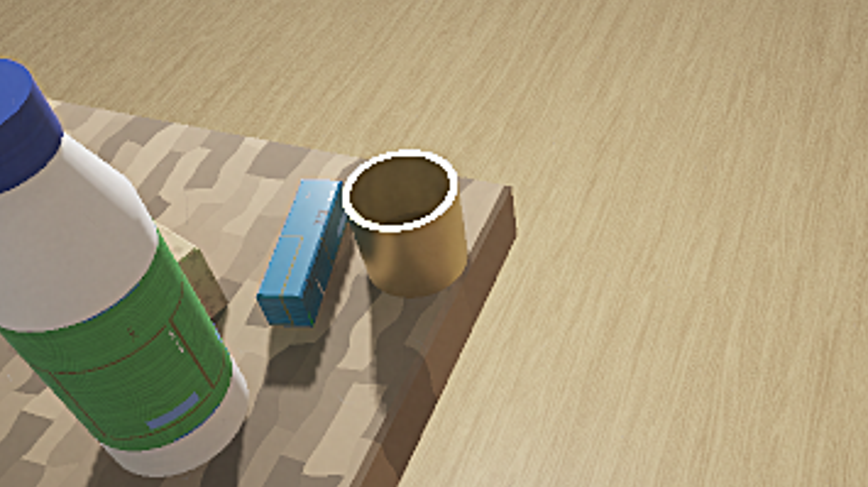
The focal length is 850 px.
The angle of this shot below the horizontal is 46 degrees.
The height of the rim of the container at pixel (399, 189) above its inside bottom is 2.5cm.
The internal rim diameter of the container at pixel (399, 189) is 3.2cm.
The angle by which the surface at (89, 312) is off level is 89 degrees.
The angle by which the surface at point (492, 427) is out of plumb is 90 degrees.
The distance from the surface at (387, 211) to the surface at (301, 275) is 3.9cm.
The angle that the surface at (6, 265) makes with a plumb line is 20 degrees.
